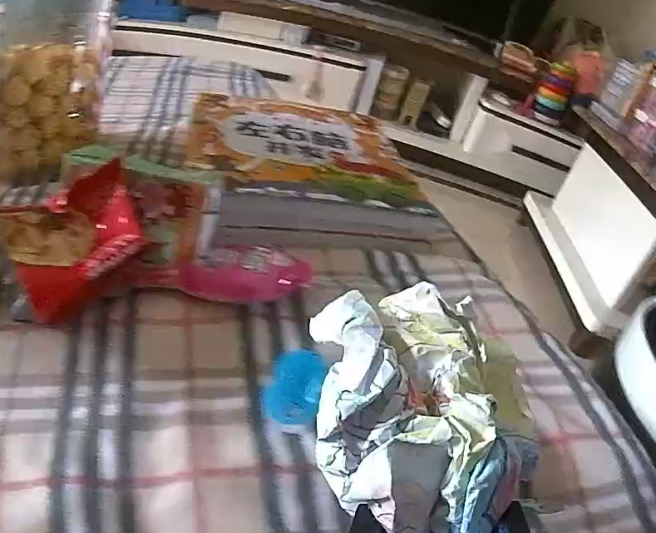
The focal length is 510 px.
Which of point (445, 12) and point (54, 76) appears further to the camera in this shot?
point (445, 12)

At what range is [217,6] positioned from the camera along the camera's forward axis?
158.6 centimetres

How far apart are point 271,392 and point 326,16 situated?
1.634 meters

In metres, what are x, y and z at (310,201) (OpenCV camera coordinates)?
(-0.011, -0.038, 0.296)

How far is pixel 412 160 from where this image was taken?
68.41 inches

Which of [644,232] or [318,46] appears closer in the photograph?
[644,232]

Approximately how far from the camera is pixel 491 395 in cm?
10.7

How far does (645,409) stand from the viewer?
234 mm

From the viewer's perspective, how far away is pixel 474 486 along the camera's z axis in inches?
3.65

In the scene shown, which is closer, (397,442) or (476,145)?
(397,442)

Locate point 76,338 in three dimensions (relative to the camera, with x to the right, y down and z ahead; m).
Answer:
(-0.112, 0.025, 0.205)

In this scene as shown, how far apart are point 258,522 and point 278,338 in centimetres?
8.6

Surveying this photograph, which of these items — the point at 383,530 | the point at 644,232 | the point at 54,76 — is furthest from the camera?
the point at 644,232

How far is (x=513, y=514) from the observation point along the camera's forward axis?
0.309ft

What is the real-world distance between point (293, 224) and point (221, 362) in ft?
0.350

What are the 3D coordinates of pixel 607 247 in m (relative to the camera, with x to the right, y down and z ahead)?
(0.684, -0.074, 1.147)

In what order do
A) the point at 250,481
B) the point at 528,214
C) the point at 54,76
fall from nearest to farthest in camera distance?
the point at 250,481, the point at 54,76, the point at 528,214

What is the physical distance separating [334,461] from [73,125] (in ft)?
1.007

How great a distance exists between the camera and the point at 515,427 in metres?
0.103

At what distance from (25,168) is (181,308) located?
0.185 m

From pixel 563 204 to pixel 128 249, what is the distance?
4.775ft

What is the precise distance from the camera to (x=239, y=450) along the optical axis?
17.8 centimetres

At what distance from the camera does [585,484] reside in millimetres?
187
